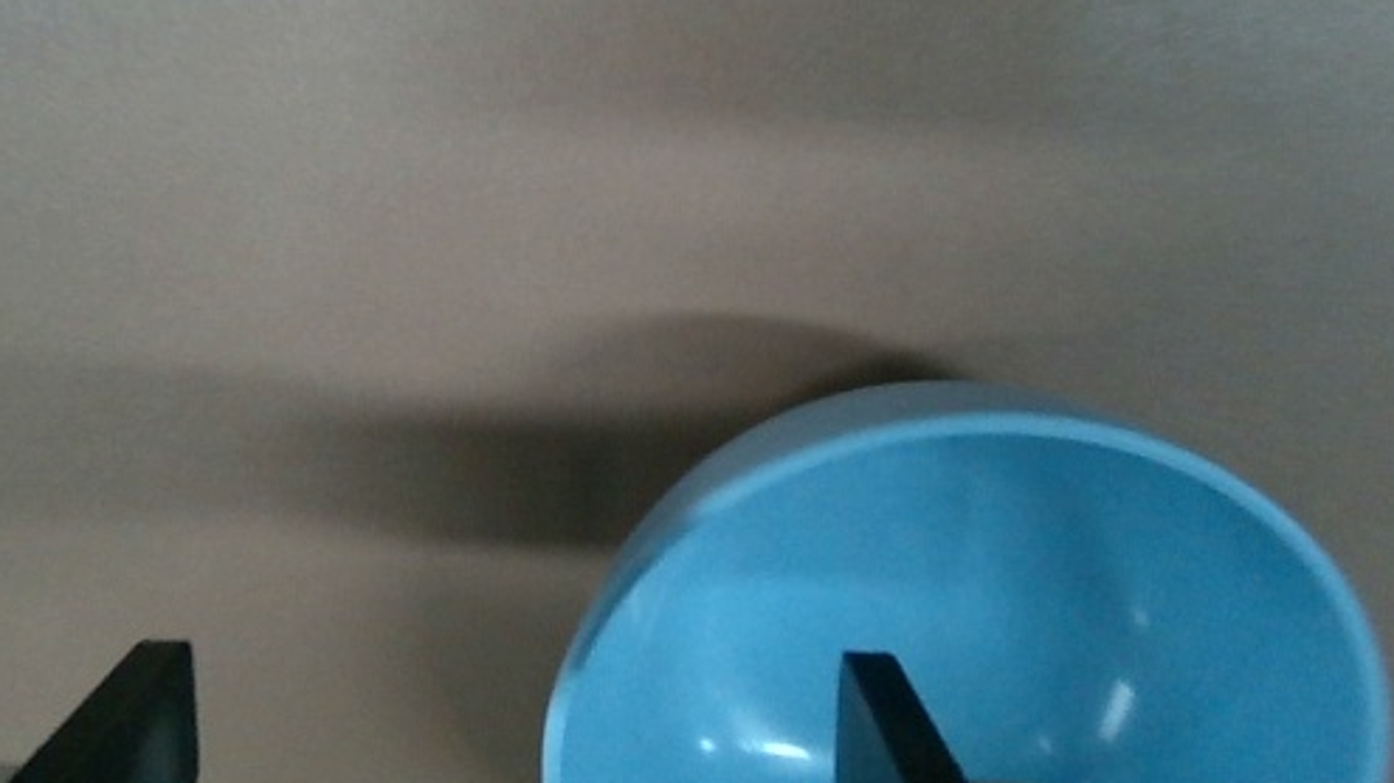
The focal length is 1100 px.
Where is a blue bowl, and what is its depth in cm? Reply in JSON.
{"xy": [975, 668], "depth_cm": 21.4}
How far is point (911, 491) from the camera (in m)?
0.21
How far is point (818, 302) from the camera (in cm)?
20.9
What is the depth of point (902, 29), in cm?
19.4
